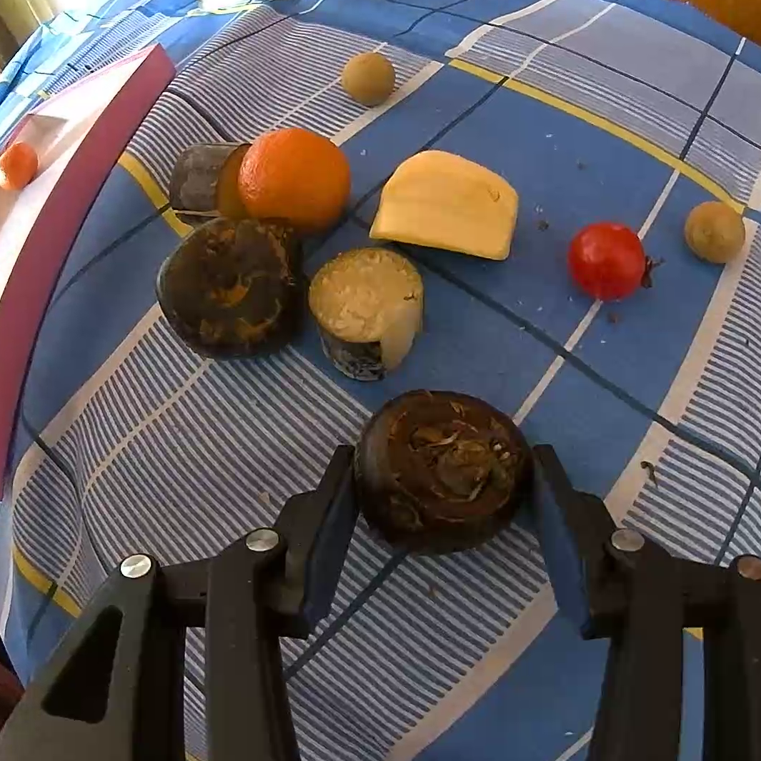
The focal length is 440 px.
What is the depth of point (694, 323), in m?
0.137
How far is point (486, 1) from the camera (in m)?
0.234
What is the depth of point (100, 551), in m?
0.108
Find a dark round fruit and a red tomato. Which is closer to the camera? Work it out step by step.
Dark round fruit: pixel (442, 466), depth: about 10.1 cm
Red tomato: pixel (604, 254), depth: about 13.0 cm
Comparison: 10.1 < 13.0
Answer: dark round fruit
